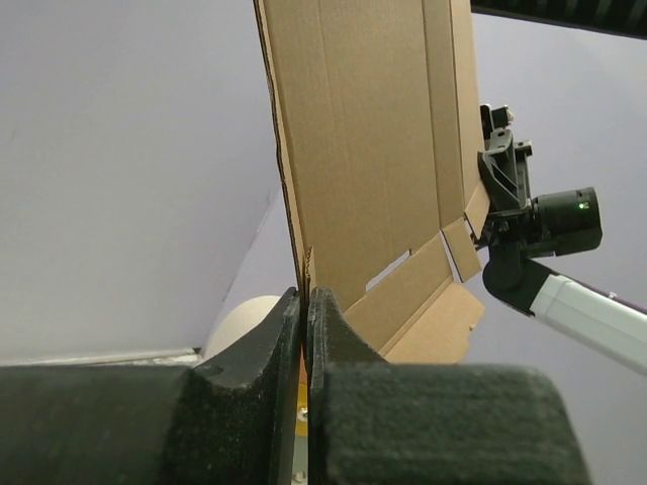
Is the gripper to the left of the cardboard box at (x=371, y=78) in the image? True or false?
true
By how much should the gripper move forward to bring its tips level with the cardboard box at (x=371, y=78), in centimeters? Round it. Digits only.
11
